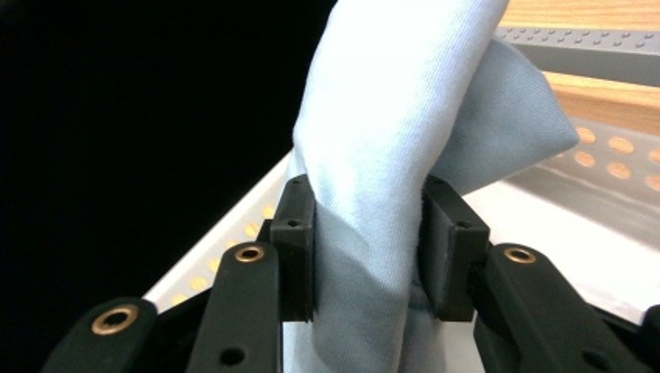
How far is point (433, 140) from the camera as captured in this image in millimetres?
75

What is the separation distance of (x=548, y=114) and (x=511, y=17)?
0.774 feet

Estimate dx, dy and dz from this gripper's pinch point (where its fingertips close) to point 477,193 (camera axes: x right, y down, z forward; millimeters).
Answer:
(78, -5, 85)

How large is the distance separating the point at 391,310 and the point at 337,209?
2.6 centimetres

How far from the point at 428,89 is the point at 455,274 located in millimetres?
41

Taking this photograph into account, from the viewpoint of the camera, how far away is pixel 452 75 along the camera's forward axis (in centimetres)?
7.1

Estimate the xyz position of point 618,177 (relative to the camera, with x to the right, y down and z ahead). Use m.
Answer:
(0.130, -0.004, 0.150)

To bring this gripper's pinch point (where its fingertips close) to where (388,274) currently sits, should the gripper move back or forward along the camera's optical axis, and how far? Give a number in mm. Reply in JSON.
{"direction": "back", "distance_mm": 37}

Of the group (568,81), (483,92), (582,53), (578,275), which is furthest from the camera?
(568,81)

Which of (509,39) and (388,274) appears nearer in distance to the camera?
(388,274)

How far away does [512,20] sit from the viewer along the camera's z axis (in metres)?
0.273

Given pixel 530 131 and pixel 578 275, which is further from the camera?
pixel 578 275

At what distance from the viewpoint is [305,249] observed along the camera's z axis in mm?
73

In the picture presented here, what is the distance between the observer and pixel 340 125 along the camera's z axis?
86mm

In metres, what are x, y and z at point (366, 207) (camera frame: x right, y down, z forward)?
(0.009, 0.005, 0.077)

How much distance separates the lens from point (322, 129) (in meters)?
0.090

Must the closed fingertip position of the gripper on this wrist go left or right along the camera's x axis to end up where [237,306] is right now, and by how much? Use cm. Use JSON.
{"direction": "left", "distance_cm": 2.4}

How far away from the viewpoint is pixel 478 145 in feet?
0.318

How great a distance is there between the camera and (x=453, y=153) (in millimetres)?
99

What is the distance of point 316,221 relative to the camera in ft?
0.273

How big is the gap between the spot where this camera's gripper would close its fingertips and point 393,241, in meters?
0.037

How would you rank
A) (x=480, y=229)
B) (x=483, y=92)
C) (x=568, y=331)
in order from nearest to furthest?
(x=568, y=331), (x=480, y=229), (x=483, y=92)

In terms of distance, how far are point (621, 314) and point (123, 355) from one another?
16.7cm

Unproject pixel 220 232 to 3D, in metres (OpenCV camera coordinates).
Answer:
(-0.059, 0.025, 0.185)

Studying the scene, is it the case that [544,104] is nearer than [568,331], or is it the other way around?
[568,331]

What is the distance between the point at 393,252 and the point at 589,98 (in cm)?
19.1

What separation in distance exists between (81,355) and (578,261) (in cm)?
17.8
